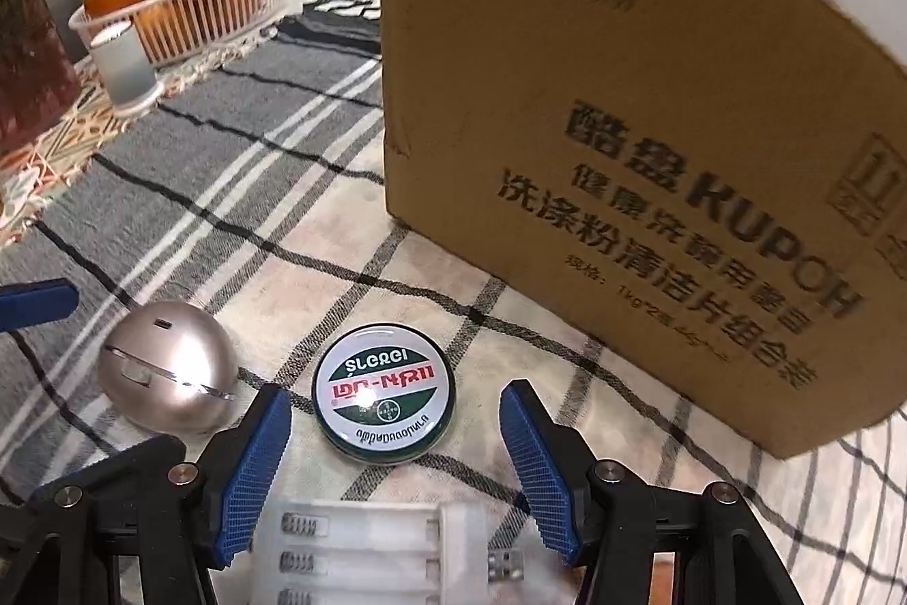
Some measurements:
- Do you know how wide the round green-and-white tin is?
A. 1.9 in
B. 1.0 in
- A. 1.9 in
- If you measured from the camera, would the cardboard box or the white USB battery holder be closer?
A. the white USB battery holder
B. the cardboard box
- B. the cardboard box
